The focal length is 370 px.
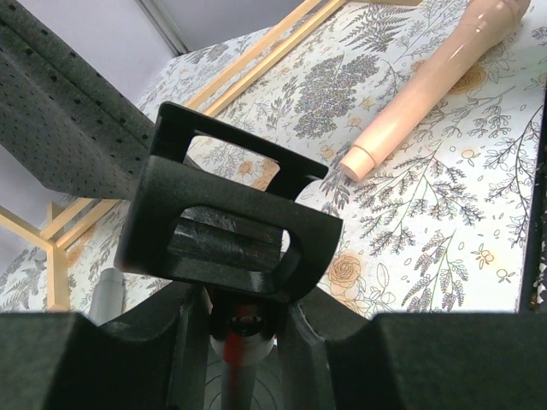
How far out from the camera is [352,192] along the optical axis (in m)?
0.339

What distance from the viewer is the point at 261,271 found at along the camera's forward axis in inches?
3.74

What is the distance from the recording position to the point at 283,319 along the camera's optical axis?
9.7cm

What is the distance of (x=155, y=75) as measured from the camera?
0.839 m

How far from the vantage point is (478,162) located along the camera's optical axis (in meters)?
0.297

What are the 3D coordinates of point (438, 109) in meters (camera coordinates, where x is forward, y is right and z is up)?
(0.352, 0.153, 0.089)

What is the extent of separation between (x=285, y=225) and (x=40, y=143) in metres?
0.560

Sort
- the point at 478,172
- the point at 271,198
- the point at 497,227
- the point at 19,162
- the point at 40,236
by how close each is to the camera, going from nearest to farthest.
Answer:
the point at 271,198 < the point at 497,227 < the point at 478,172 < the point at 40,236 < the point at 19,162

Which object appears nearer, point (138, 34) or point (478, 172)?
point (478, 172)

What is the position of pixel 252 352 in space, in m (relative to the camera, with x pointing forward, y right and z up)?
(0.116, -0.007, -0.047)

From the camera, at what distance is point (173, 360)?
6.1cm

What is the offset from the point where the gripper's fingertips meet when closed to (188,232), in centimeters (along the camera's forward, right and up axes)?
(-5.7, -1.0, 1.3)

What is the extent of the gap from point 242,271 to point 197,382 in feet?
0.093

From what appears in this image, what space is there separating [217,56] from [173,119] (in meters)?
0.675

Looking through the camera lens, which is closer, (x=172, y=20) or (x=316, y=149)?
(x=316, y=149)

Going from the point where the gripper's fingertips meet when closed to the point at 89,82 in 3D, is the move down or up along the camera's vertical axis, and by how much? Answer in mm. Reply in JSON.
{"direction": "up", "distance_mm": 112}

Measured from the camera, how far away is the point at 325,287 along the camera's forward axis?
293 millimetres

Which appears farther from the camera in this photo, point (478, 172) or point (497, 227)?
point (478, 172)

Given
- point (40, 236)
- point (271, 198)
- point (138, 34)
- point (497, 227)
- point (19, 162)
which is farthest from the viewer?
point (138, 34)

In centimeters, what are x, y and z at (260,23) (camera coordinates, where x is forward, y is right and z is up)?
(75.3, -2.9, 37.2)

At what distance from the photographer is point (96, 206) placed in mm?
534

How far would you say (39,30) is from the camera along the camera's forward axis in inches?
9.51

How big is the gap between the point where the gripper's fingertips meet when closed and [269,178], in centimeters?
26.4

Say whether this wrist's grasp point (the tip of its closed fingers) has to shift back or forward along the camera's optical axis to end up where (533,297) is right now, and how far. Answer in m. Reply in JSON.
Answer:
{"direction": "forward", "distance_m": 0.076}

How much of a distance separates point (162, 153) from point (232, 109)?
46.8 centimetres

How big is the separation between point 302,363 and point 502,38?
1.297 ft

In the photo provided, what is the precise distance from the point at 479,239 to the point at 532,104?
133 millimetres
